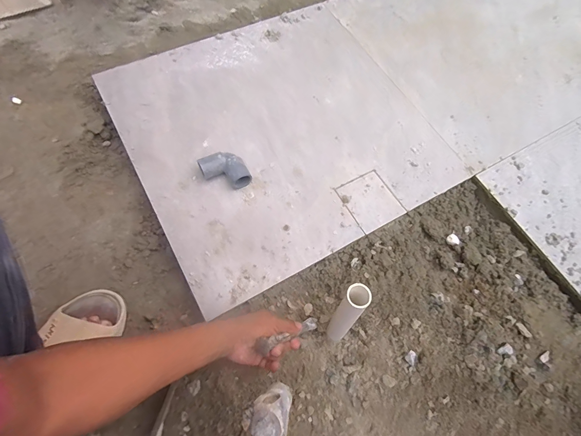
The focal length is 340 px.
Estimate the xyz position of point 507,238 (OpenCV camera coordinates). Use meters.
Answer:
(0.416, 0.039, 0.647)

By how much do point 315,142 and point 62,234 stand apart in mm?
524

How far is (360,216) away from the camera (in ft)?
2.10

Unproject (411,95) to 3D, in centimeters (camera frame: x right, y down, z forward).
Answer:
(27.5, -27.9, 76.7)

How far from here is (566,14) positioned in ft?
3.02

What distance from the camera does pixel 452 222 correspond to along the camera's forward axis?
2.188ft

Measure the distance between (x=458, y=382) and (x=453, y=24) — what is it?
84.9 centimetres

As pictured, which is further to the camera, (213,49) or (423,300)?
(213,49)

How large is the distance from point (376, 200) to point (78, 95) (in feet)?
2.31

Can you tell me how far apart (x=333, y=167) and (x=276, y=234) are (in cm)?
18.3

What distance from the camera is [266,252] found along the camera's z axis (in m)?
0.59

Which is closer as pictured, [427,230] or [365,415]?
[365,415]

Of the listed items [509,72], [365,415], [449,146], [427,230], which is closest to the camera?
[365,415]

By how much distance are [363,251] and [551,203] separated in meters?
0.40

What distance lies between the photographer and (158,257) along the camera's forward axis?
63.5 cm

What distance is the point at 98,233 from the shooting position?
0.65 m

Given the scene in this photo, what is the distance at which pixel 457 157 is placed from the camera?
2.317 feet

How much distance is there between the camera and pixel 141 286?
60.7cm

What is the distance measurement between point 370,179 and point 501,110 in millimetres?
374

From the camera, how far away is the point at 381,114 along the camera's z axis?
732 millimetres

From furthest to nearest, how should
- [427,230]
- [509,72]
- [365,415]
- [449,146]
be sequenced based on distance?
[509,72] > [449,146] > [427,230] > [365,415]

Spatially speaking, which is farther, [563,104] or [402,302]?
[563,104]

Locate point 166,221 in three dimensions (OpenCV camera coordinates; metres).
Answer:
(-0.221, 0.006, 0.600)
